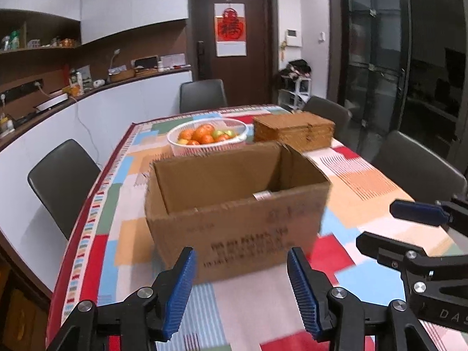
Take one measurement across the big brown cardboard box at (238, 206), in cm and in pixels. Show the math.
True size ~ 19.8 cm
Edge pixels: (229, 150), (250, 272)
Size in the image = sqrt((250 - 229)**2 + (272 - 150)**2) = 124 px
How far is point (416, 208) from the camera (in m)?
0.137
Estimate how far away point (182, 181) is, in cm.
35.5
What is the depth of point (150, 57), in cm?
163.8
